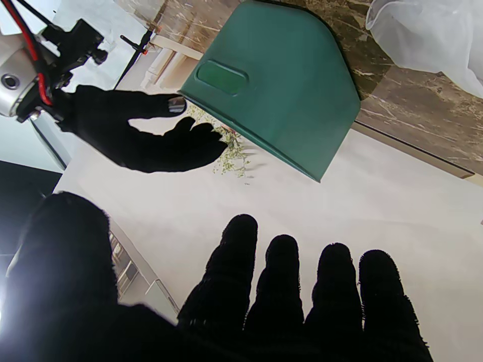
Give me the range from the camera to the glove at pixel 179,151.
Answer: Approximately 31.0 centimeters.
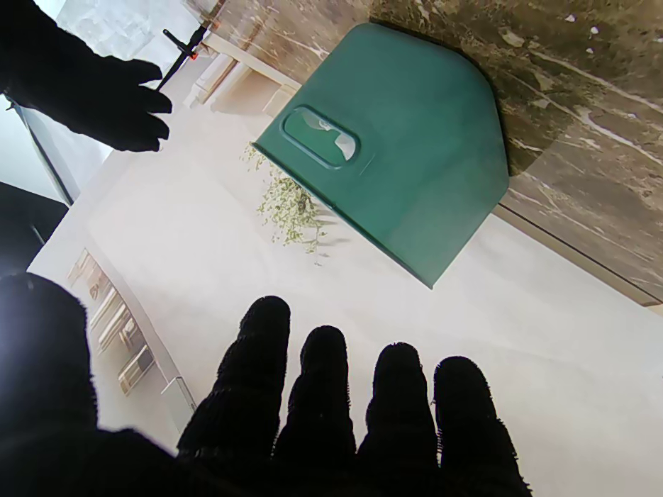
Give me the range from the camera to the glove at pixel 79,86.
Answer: Approximately 28.3 centimeters.
